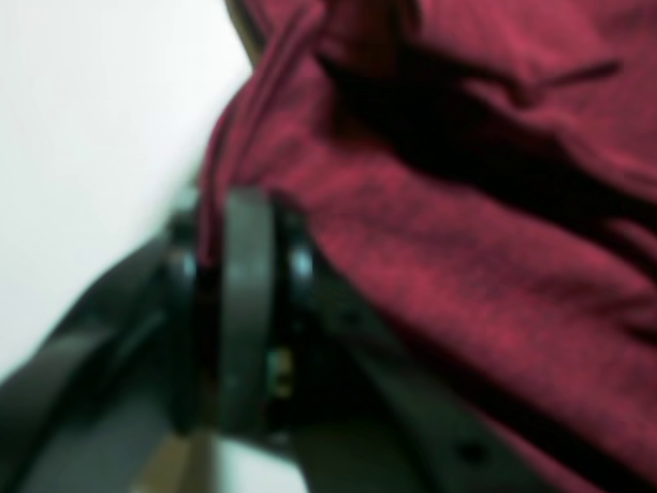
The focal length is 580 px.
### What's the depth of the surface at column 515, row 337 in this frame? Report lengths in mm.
141 mm.

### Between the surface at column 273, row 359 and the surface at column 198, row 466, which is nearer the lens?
The surface at column 273, row 359.

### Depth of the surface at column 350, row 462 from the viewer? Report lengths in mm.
81 mm.

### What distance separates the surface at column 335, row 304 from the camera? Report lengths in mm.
93 mm.

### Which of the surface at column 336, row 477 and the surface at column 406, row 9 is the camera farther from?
The surface at column 406, row 9.

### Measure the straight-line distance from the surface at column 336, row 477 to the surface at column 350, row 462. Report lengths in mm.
7 mm.

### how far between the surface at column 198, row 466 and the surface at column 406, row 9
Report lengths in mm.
112 mm.

